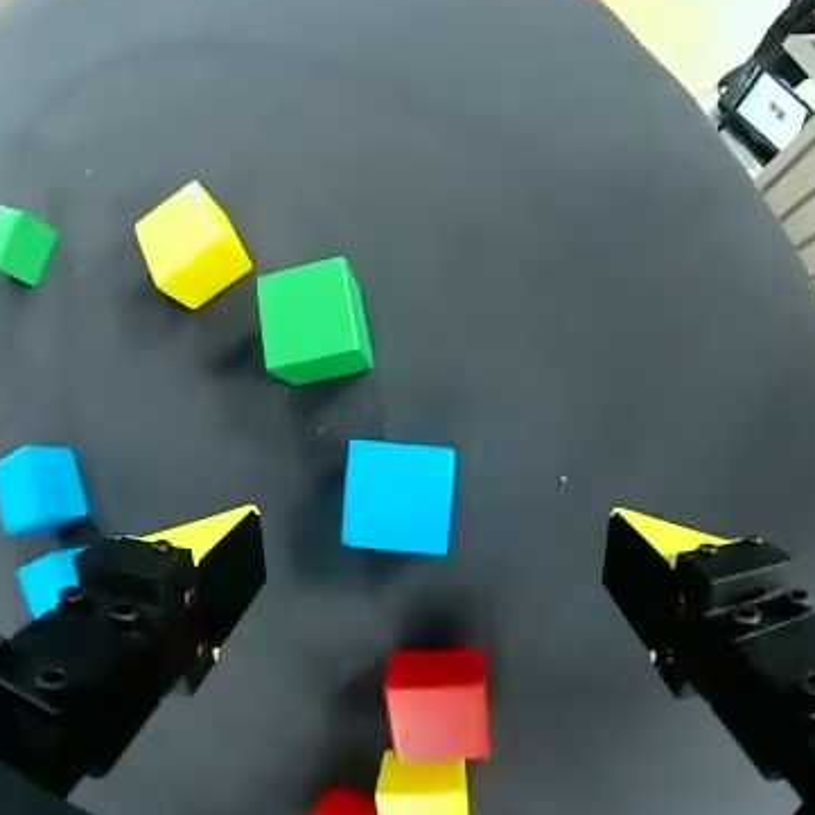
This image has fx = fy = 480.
In a horizontally flipped copy of this photo, which side would the blue cube at pixel [398, 484] be on compared with the yellow cube at pixel [188, 240], left or right? Answer: left
Would a person facing the camera see the blue cube at pixel [398, 484] to the left of the yellow cube at pixel [188, 240]? Answer: yes
